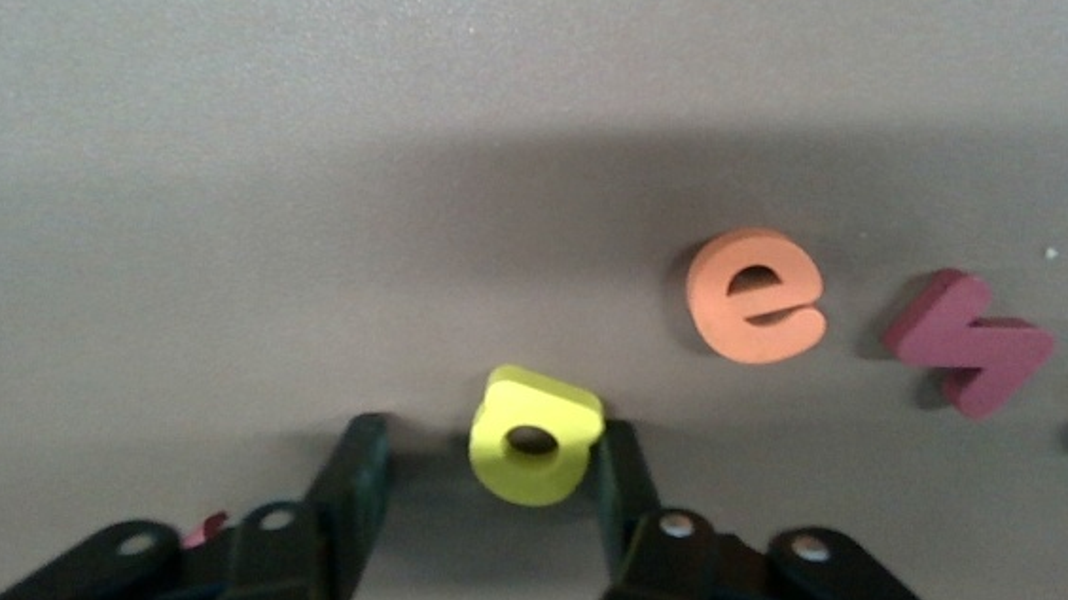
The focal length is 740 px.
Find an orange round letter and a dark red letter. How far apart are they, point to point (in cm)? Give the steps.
Orange round letter: pixel (754, 296), depth ≈ 14.1 cm
Dark red letter: pixel (966, 337), depth ≈ 14.0 cm
Gap across the image ≈ 4.2 cm
Depth gap = 14.1 - 14.0 = 0.1 cm
Straight-line distance = √(gap across the image² + depth gap²) = √(4.2² + 0.1²) = 4.2 cm
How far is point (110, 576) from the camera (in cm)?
9.9
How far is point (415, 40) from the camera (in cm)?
14.3
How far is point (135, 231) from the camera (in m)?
0.150
